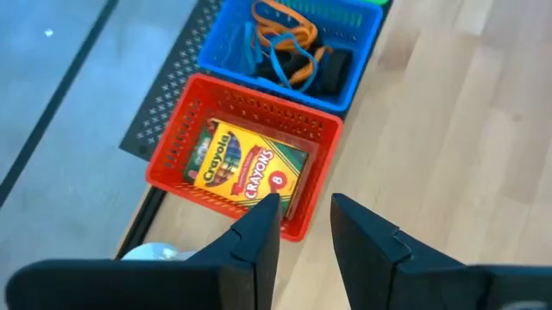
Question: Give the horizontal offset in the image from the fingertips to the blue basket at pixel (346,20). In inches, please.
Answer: right: 2.3

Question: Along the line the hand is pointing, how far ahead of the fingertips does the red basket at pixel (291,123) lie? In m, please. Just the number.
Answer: 0.178

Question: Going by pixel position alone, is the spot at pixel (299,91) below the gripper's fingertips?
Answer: no

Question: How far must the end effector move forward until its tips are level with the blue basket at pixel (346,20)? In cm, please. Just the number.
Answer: 22.0

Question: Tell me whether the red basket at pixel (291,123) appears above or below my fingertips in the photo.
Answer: above

